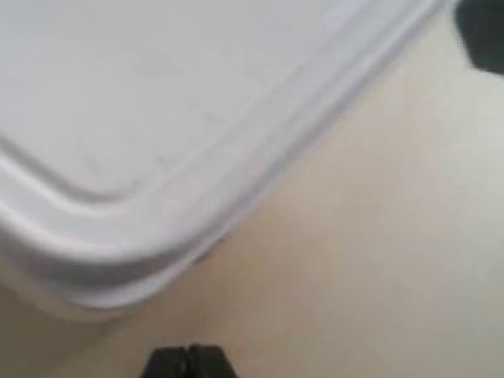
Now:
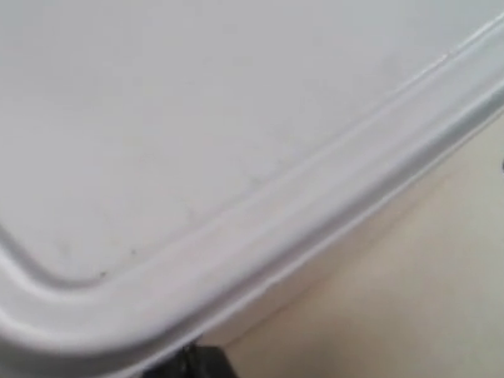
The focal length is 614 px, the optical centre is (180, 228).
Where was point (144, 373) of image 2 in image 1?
on the gripper
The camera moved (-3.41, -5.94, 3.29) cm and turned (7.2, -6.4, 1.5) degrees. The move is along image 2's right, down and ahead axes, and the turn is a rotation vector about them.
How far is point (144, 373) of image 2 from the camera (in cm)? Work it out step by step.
Match in image 1: it moves with the camera, so can't triangulate
Depth ≈ 10.2 cm
